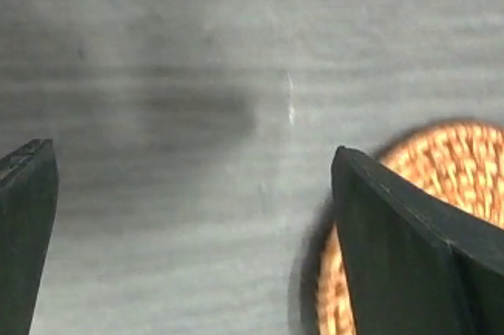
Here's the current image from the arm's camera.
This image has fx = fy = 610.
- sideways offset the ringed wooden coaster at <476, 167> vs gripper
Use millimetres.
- 92 millimetres right to line up with the ringed wooden coaster at <476, 167>.
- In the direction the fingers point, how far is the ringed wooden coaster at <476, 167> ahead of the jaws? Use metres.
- The ringed wooden coaster at <476, 167>: 0.023 metres.
